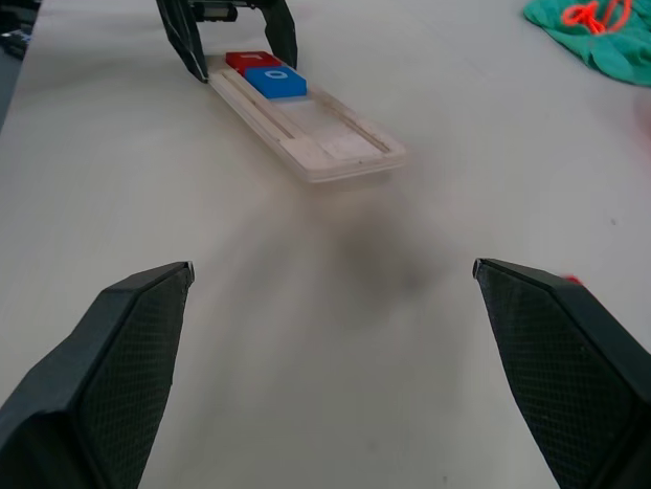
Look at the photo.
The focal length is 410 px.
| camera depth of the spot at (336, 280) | 19.1 centimeters. |
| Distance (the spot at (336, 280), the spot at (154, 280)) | 11.6 centimeters. |
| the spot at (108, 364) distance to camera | 6.1 centimeters. |
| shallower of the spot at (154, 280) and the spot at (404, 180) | The spot at (154, 280). |
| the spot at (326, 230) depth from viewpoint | 21.0 centimeters. |
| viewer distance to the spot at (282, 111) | 26.2 centimeters. |
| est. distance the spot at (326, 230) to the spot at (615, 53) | 42.5 centimeters. |
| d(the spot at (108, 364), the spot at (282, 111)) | 22.6 centimeters. |
